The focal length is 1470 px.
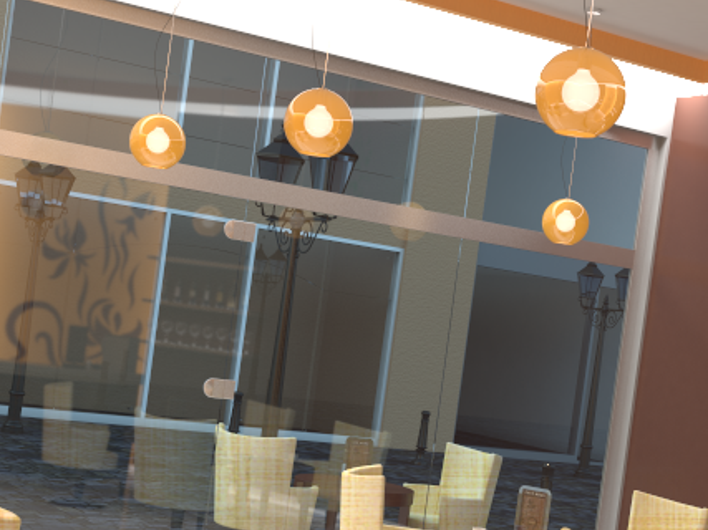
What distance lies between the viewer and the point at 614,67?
478 cm

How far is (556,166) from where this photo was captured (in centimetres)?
1050

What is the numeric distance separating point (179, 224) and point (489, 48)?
2542mm

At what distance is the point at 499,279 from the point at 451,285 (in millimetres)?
405

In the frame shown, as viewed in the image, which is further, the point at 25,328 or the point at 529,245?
the point at 529,245

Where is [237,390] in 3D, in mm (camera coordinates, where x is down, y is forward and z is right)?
(793, 9290, -732)

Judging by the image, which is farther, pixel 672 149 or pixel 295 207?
pixel 672 149

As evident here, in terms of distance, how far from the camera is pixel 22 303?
28.2 feet

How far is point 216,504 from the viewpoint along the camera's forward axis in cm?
923

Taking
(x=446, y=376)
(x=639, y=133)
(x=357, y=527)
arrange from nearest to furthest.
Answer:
(x=357, y=527)
(x=446, y=376)
(x=639, y=133)

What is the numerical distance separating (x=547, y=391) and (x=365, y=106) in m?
2.49

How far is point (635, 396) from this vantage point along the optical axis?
10818mm

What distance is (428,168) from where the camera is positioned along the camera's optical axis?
9958mm

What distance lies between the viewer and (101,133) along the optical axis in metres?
8.81

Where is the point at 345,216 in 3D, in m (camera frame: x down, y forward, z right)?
(-0.32, 9.64, -0.05)

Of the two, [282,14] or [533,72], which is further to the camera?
[533,72]

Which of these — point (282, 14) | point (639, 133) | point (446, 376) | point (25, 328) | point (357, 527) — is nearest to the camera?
point (357, 527)

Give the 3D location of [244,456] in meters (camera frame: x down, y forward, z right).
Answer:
(1.22, 9.32, -0.70)

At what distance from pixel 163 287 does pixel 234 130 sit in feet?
3.55

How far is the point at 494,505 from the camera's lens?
1031 centimetres

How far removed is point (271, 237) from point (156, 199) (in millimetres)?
805

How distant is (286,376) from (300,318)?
387 millimetres

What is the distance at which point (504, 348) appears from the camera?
33.9 feet
